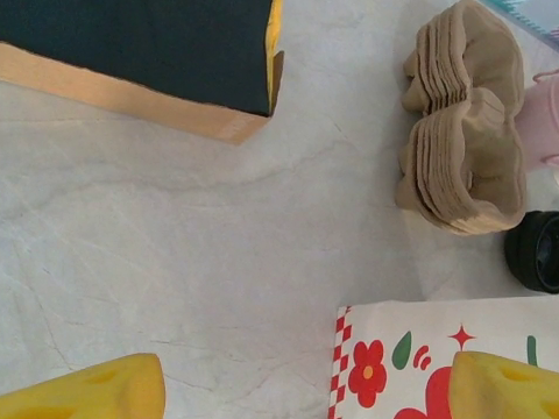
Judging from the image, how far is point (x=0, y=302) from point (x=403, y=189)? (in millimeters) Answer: 312 millimeters
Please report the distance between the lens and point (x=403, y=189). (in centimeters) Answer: Estimated at 40.5 centimeters.
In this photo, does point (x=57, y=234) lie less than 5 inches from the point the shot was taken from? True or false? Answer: false
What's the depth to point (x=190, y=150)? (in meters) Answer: Point (x=190, y=150) sits about 0.346 meters away.
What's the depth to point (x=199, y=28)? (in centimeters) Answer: 32.2 centimeters.
